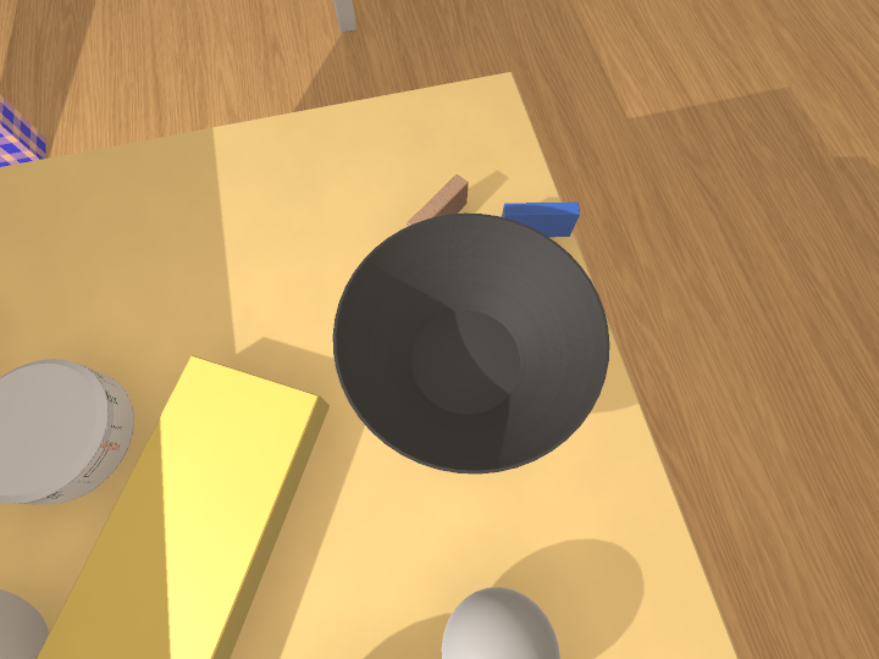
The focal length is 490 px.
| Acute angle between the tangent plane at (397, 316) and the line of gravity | 37° |
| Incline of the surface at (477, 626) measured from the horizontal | 43° |
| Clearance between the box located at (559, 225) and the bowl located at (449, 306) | 3.8 centimeters |
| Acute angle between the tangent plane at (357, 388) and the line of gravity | 30° |
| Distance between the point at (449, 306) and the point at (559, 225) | 10.0 centimeters |
